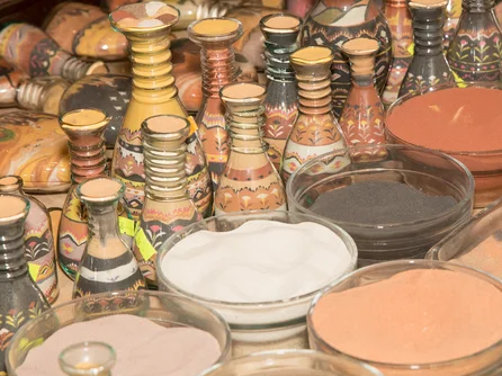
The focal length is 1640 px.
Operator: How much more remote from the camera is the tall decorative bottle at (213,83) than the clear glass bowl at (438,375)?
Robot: 29.1cm
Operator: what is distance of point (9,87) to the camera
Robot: 155.7cm
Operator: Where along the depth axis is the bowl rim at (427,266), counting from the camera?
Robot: 110.5cm
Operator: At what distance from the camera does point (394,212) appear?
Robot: 120.7cm
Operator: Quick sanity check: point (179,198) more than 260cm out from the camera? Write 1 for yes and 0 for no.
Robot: 0
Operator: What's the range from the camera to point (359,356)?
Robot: 101.4cm
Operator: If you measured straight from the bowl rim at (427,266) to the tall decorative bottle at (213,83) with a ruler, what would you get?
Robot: 28.0cm
